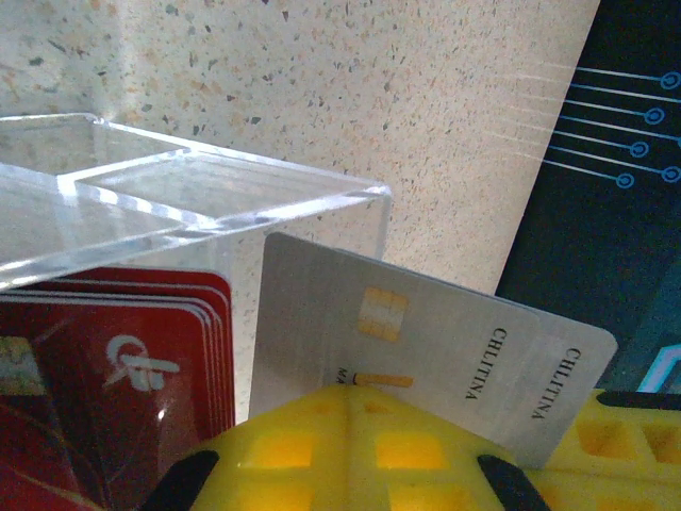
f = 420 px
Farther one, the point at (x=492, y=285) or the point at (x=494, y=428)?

The point at (x=492, y=285) is farther.

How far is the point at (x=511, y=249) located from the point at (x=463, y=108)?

roughly 0.378 m

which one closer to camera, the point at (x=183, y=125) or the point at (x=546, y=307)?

The point at (x=183, y=125) is in front.

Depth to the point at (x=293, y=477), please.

Looks like 0.057 m.

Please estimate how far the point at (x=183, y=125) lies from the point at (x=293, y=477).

Approximately 0.089 m.

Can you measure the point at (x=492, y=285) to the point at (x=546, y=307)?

approx 0.102 m

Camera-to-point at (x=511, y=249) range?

Roughly 0.581 m.

